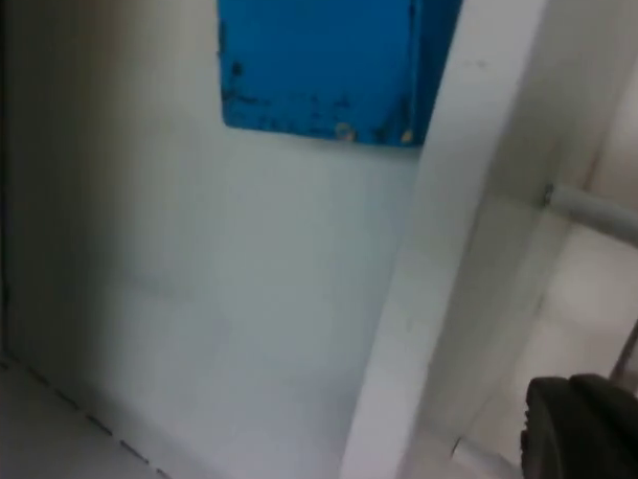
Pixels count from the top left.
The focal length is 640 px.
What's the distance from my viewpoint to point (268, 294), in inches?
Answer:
9in
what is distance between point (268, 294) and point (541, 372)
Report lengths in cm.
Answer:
9cm
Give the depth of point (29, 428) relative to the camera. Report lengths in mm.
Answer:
295mm
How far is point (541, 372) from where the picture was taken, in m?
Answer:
0.18m
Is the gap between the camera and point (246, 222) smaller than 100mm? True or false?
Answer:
false
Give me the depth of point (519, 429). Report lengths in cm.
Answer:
18cm
